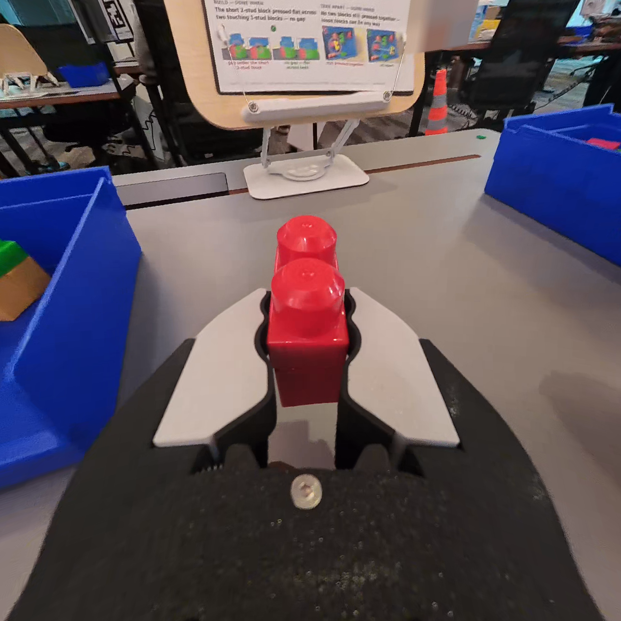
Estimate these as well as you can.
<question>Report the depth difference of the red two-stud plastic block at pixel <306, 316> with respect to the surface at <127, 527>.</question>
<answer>45 millimetres.</answer>
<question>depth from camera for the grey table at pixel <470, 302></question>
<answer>277 millimetres.</answer>
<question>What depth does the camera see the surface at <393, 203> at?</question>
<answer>431 millimetres.</answer>
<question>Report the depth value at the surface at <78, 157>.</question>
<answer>2813 millimetres.</answer>
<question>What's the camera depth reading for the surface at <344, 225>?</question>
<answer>389 millimetres.</answer>
